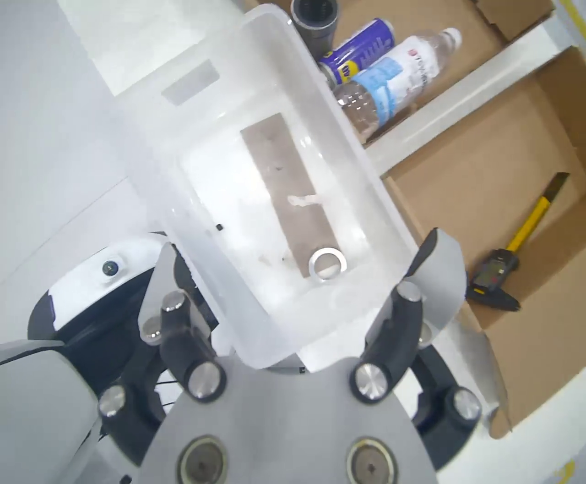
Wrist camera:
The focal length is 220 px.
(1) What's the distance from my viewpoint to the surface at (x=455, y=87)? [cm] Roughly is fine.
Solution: 22 cm.
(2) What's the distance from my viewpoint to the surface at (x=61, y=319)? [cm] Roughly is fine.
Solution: 66 cm.
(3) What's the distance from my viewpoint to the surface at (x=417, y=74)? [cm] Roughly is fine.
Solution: 22 cm.
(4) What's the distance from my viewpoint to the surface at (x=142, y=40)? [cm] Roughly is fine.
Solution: 28 cm.
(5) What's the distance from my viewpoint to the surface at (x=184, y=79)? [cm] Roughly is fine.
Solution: 21 cm.
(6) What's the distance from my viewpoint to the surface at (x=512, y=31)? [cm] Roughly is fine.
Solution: 26 cm.
